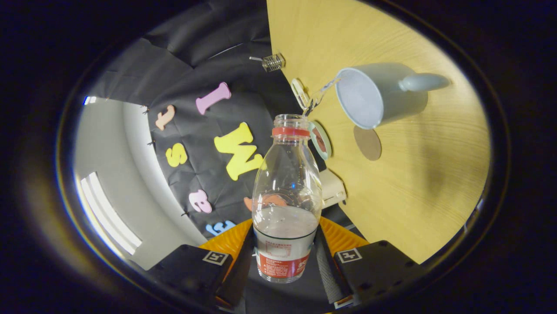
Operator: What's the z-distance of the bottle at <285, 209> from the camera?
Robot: 10.1 cm
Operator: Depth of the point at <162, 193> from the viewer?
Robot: 117.8 cm
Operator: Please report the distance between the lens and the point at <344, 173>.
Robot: 54.7 cm
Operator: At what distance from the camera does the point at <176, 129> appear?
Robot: 90.3 cm
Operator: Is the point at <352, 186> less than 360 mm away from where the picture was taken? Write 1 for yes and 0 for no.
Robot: 0
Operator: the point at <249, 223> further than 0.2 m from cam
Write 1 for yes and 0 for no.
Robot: 0
